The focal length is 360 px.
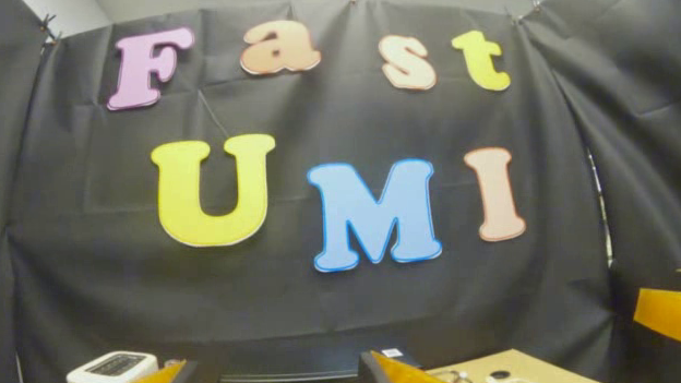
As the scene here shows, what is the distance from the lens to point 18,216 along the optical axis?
2.358 feet

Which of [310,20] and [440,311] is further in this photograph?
[310,20]

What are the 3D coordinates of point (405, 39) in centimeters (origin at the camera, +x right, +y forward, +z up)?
(25.5, 112.7, 60.6)

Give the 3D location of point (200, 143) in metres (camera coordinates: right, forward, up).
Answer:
(-0.388, 0.914, 0.158)

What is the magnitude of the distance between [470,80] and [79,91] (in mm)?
1374

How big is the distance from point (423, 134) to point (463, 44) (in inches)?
20.28

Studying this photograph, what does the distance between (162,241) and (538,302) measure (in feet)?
3.897

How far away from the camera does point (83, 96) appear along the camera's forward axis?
89.9 cm

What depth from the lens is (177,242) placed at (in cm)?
83.3

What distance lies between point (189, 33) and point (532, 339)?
1693 mm

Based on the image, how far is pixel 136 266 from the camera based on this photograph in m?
0.795

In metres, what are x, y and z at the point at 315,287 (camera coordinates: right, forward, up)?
(-0.058, 0.877, -0.283)

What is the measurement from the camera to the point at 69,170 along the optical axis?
0.810 m

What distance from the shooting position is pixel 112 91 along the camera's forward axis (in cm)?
94.0

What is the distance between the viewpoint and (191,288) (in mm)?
815

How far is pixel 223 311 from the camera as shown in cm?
81.7

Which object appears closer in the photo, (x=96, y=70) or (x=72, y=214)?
(x=72, y=214)

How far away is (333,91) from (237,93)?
0.293m

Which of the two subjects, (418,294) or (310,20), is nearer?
(418,294)

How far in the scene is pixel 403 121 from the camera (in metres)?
1.049

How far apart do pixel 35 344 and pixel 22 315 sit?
109 millimetres
